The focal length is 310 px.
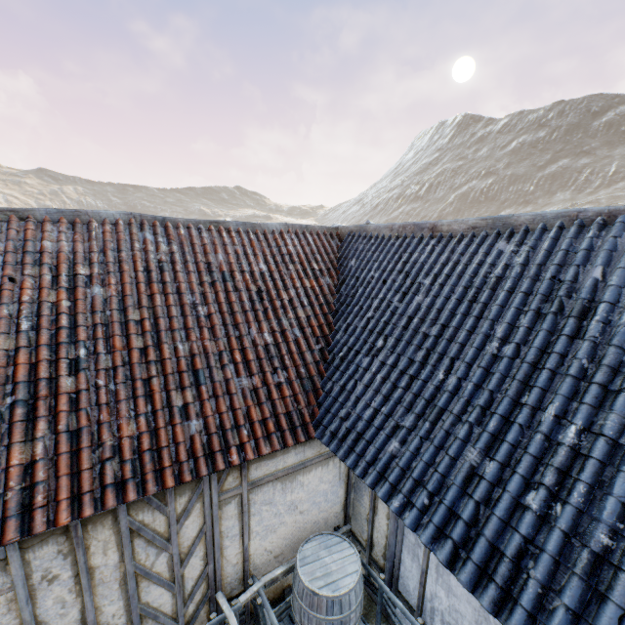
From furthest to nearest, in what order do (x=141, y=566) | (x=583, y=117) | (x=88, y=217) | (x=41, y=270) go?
(x=583, y=117)
(x=88, y=217)
(x=41, y=270)
(x=141, y=566)

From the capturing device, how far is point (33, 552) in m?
3.06

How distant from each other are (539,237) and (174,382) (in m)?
4.97

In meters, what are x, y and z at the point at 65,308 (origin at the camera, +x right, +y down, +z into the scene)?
(-3.23, -0.06, 4.10)

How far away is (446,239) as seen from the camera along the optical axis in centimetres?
495

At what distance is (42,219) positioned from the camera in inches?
185

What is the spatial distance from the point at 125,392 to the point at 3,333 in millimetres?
1526

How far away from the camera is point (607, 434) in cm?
248

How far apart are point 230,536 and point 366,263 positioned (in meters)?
4.91

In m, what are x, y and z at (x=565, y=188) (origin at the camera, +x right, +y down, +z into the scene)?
(53.88, -26.26, 66.44)

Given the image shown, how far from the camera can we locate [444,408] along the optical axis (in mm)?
3486

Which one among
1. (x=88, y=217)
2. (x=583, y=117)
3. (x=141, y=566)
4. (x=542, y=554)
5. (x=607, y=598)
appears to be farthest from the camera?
(x=583, y=117)

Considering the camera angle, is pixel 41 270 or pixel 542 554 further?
pixel 41 270

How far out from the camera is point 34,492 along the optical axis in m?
3.02

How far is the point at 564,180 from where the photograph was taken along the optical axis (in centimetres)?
6781

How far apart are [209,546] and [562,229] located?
5.88 metres

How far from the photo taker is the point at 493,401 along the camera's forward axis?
3211mm

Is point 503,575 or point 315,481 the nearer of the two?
point 503,575

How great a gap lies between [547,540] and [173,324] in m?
4.64

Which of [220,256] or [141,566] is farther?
[220,256]

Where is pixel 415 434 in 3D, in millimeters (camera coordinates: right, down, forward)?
(1172, 1383, 3555)

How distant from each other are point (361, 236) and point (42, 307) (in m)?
5.54

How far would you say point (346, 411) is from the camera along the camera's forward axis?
4.31 metres
